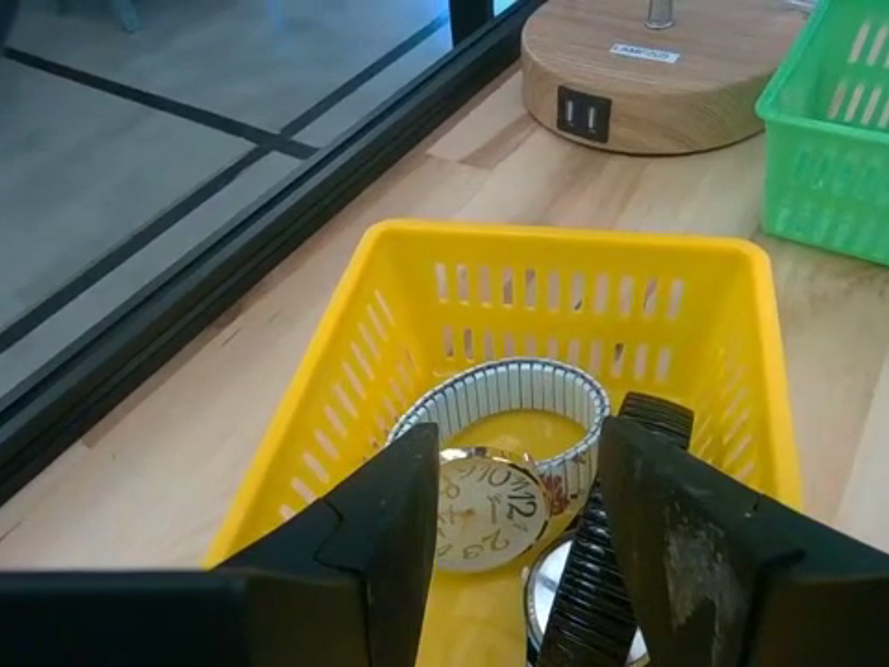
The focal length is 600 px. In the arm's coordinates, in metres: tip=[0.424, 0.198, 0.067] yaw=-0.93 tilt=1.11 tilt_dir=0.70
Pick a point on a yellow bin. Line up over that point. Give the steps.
Yellow bin: pixel (560, 260)
Spot straight below the gripper: (538, 571)
Error right in the picture ≈ 0.013 m
Error up in the picture ≈ 0.074 m
Picture right, in the arm's axes = (cos(yaw), sin(yaw)) = (cos(-0.93), sin(-0.93)) = (0.598, -0.802)
Picture up, in the arm's axes = (-sin(yaw), cos(yaw)) = (0.802, 0.598)
Move = error right · picture right + error up · picture up = 0.013 · (0.598, -0.802) + 0.074 · (0.802, 0.598) = (0.067, 0.034) m
Target = tip + move = (0.424, 0.198) + (0.067, 0.034) = (0.491, 0.232) m
Distance to move = √(0.067² + 0.034²) = 0.075 m
Lined up before moving (within 0.02 m)? 0.075 ≥ 0.02, so no
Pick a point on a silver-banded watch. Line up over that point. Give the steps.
Silver-banded watch: pixel (495, 499)
Spot straight below the gripper: (538, 571)
Error right in the picture ≈ -0.009 m
Error up in the picture ≈ 0.013 m
Picture right, in the arm's axes = (cos(yaw), sin(yaw)) = (cos(-0.93), sin(-0.93)) = (0.598, -0.802)
Picture up, in the arm's axes = (-sin(yaw), cos(yaw)) = (0.802, 0.598)
Move = error right · picture right + error up · picture up = -0.009 · (0.598, -0.802) + 0.013 · (0.802, 0.598) = (0.005, 0.015) m
Target = tip + move = (0.424, 0.198) + (0.005, 0.015) = (0.429, 0.213) m
Distance to move = √(0.005² + 0.015²) = 0.016 m
Lined up before moving (within 0.02 m)? 0.016 < 0.02, so yes
